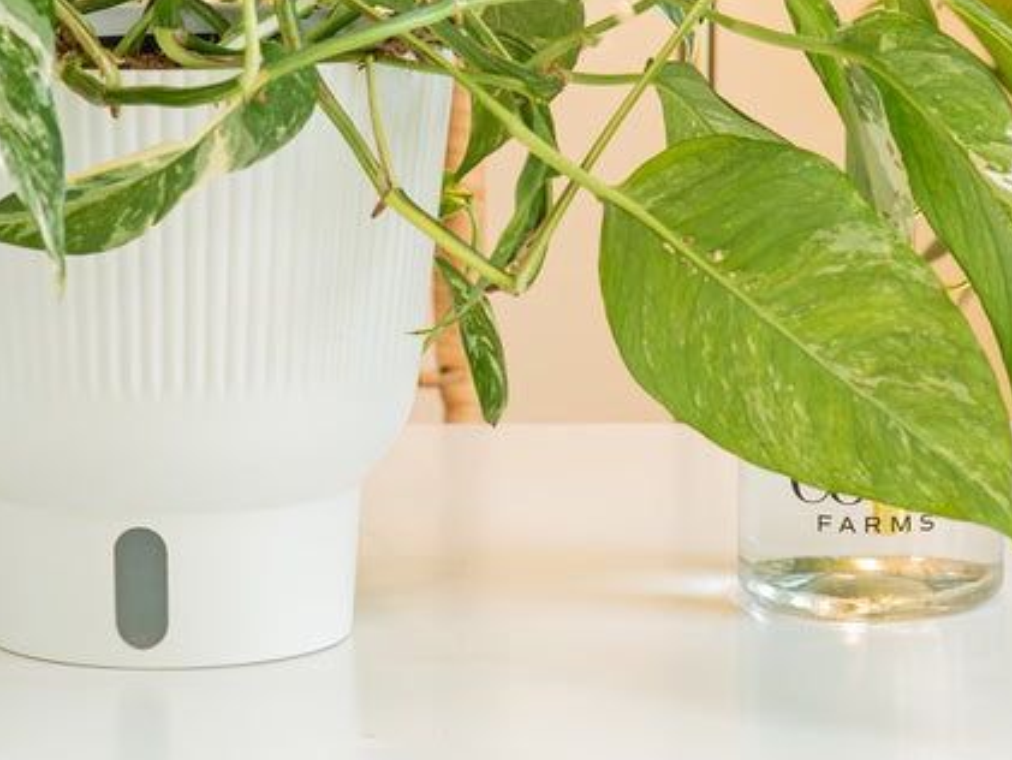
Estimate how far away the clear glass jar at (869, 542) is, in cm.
143.2
